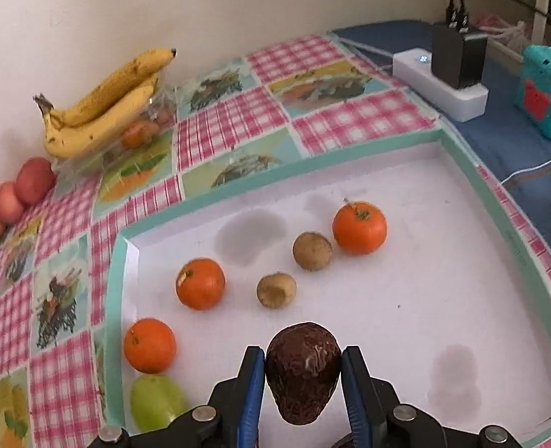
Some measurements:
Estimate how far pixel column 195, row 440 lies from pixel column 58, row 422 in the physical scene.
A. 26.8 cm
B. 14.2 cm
A. 26.8 cm
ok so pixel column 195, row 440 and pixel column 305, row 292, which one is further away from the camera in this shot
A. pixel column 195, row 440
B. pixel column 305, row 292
B. pixel column 305, row 292
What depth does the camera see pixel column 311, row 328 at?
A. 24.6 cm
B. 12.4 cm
B. 12.4 cm
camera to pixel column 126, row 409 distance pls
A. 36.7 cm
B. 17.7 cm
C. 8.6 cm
B. 17.7 cm
